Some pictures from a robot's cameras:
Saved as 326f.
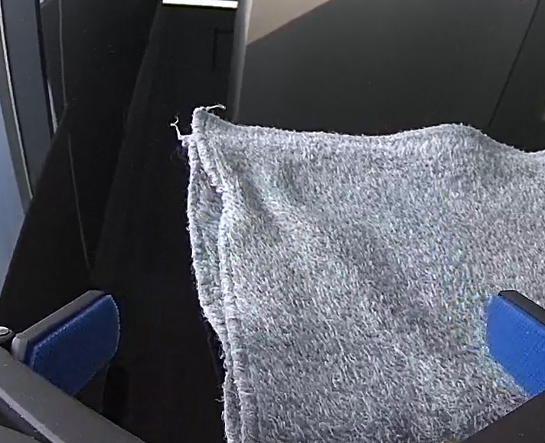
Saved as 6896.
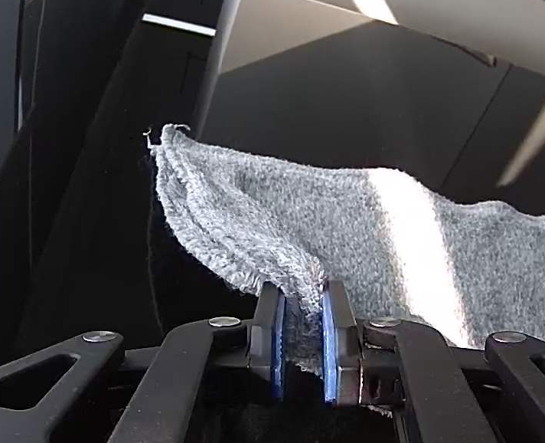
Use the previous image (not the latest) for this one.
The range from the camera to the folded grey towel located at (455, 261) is 207mm.
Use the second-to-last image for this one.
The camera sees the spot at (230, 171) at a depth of 222mm.
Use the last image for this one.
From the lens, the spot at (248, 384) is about 101mm away.
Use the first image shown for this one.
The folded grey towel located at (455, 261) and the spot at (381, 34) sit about 199mm from each other.
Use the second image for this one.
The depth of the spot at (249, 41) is 408mm.
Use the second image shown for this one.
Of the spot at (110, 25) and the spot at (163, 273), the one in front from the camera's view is the spot at (163, 273).
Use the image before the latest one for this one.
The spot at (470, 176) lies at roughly 241mm from the camera.
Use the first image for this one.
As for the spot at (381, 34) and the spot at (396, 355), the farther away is the spot at (381, 34).
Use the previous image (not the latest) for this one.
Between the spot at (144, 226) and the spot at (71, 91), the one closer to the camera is the spot at (144, 226).
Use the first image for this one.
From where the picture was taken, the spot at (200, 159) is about 227mm away.
